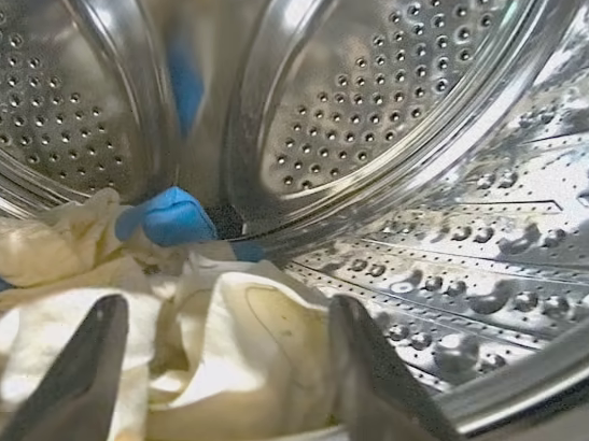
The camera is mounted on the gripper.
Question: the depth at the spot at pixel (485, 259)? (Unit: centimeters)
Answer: It's roughly 29.9cm from the lens.

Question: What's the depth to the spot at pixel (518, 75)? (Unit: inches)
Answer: About 13.3in from the camera.

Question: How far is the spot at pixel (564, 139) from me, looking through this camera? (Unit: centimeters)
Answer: It's roughly 29.7cm from the lens.

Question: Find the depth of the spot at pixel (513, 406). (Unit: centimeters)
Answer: About 15.5cm from the camera.

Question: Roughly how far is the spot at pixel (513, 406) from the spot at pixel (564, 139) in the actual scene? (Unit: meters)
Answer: That's roughly 0.189m.

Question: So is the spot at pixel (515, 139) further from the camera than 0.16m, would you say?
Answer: yes

